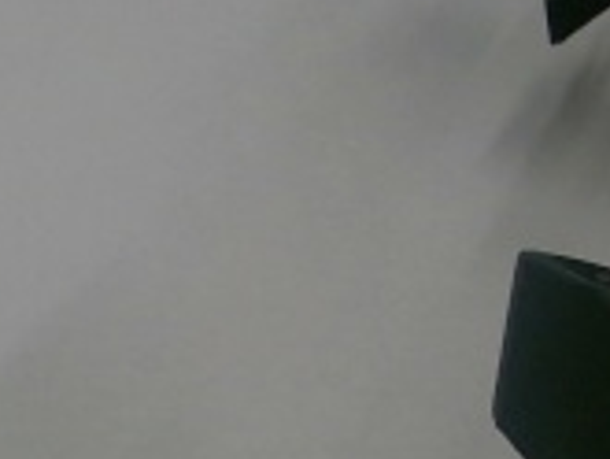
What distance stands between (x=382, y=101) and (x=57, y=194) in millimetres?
131

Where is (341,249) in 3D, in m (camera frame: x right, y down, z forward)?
(0.010, 0.007, 0.257)

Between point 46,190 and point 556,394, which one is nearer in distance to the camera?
point 556,394

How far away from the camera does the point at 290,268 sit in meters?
0.24

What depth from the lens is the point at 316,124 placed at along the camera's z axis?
0.29m

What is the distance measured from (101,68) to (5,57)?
1.28 inches

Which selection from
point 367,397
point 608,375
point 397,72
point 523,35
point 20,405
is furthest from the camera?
point 523,35

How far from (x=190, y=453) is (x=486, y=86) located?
20.0 cm

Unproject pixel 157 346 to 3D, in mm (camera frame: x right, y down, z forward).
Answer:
(-40, 31, 212)

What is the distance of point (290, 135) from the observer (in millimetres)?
281

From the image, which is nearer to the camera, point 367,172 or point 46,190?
point 46,190

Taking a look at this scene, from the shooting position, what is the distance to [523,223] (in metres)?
0.29

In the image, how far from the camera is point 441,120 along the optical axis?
0.31 m

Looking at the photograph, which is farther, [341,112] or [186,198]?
[341,112]

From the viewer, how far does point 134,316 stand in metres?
0.21

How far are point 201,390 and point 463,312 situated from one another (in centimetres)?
9.0

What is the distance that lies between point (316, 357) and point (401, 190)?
7.9cm

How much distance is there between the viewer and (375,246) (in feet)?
0.86

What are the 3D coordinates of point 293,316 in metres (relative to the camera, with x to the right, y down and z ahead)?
(-0.004, 0.025, 0.234)

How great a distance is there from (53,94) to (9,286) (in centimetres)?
7.8

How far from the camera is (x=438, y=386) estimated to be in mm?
237

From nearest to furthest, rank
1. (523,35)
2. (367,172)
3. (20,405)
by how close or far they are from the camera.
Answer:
(20,405) < (367,172) < (523,35)

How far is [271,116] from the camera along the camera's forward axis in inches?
11.21
